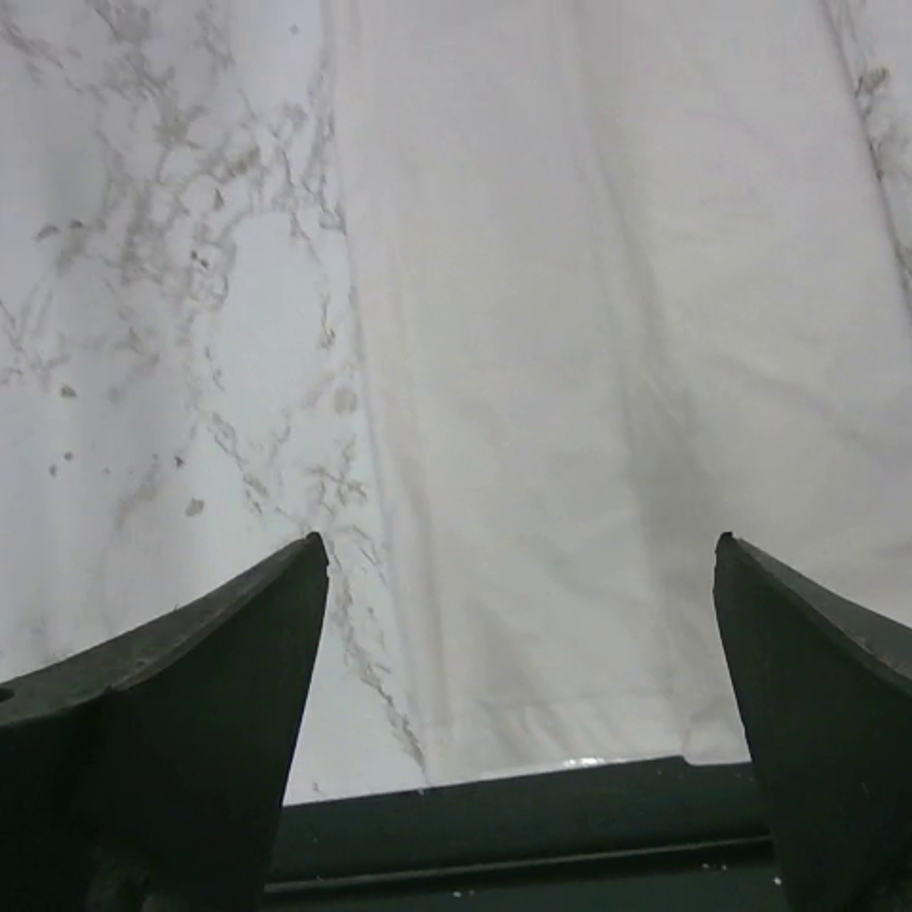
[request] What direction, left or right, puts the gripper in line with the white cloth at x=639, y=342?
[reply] right
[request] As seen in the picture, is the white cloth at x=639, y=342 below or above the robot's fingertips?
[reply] above
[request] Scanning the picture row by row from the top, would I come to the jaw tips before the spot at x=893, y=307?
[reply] no
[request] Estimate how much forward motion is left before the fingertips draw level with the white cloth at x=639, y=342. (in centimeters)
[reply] 14
